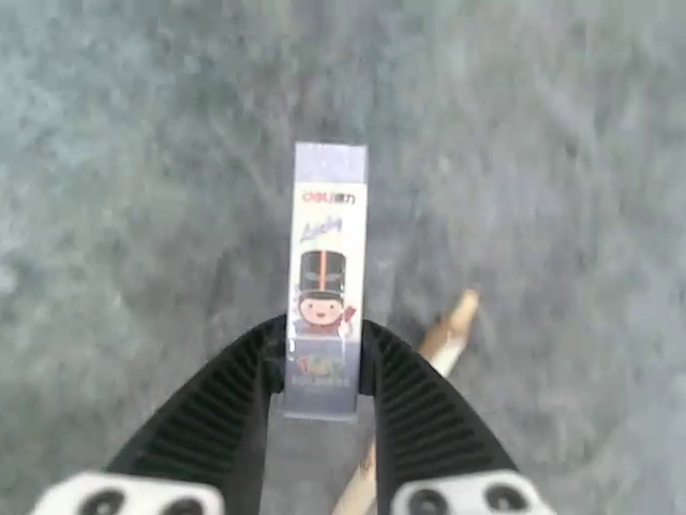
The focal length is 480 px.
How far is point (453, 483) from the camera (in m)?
0.08
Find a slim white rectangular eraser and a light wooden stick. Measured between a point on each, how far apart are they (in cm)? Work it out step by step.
Slim white rectangular eraser: at (330, 225), depth ≈ 11.8 cm
Light wooden stick: at (451, 321), depth ≈ 16.5 cm
Gap across the image ≈ 4.9 cm
Depth gap = 16.5 - 11.8 = 4.7 cm
Straight-line distance = √(gap across the image² + depth gap²) = √(4.9² + 4.7²) = 6.8 cm
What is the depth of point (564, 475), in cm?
18.4
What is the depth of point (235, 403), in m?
0.10
